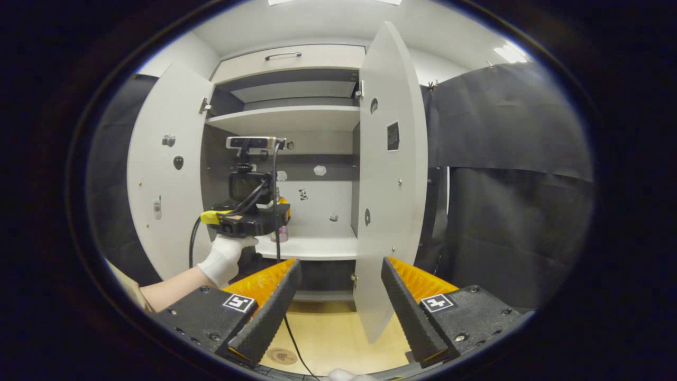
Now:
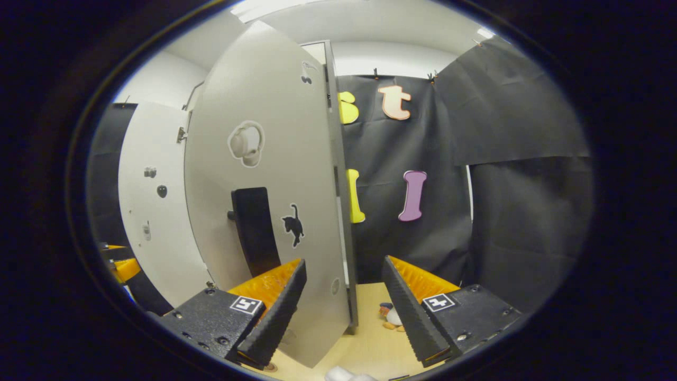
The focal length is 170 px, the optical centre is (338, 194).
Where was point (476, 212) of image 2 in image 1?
[451, 208]
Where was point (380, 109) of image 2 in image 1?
hidden
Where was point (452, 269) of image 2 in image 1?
[430, 256]
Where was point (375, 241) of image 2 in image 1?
hidden
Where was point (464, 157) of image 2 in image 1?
[447, 160]
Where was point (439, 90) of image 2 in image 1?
[435, 98]
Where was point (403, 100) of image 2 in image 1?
hidden
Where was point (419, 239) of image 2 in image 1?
hidden
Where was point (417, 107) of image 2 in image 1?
hidden
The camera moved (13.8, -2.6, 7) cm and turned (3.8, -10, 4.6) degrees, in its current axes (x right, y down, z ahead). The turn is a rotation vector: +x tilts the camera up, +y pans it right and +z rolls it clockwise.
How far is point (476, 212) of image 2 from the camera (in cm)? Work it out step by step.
Same point in image 1: (451, 208)
Lens distortion: too large to triangulate
Depth by eye ≈ 69.5 cm
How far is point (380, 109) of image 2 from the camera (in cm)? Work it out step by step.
Same point in image 1: hidden, so can't triangulate
Depth by eye ≈ 81.8 cm
